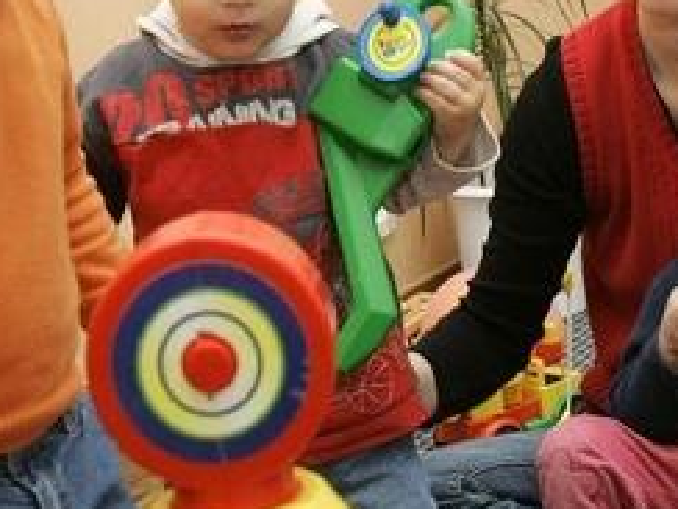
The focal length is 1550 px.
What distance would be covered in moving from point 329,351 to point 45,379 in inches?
14.8

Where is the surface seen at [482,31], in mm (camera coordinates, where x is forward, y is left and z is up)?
(2487, -230, 357)

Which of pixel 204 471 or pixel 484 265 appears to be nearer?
pixel 204 471

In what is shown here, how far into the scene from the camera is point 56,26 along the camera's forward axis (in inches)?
40.7

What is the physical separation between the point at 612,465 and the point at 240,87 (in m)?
0.46

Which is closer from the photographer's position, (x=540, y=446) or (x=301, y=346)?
(x=301, y=346)

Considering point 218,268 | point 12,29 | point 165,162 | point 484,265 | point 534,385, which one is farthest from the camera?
point 534,385

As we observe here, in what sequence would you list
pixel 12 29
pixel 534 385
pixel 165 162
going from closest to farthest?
1. pixel 12 29
2. pixel 165 162
3. pixel 534 385

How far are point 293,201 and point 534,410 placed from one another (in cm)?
74

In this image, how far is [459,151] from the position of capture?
1.20 m

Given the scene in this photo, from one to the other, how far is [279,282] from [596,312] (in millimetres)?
935

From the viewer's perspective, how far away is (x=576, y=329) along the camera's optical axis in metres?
2.16

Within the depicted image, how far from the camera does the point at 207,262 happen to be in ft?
2.02

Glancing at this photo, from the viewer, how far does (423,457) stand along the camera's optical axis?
1552 millimetres

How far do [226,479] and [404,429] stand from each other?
2.21ft

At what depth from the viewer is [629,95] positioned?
1.40m

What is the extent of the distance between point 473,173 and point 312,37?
17 cm

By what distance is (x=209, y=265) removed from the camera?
2.02ft

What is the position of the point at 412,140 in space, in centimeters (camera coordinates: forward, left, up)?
(117, -6, 9)

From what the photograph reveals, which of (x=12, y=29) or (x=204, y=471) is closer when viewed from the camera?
(x=204, y=471)

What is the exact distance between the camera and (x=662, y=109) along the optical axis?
139cm

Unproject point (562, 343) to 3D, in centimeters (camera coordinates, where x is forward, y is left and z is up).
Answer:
(206, -30, -12)

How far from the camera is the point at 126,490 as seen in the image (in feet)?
3.45
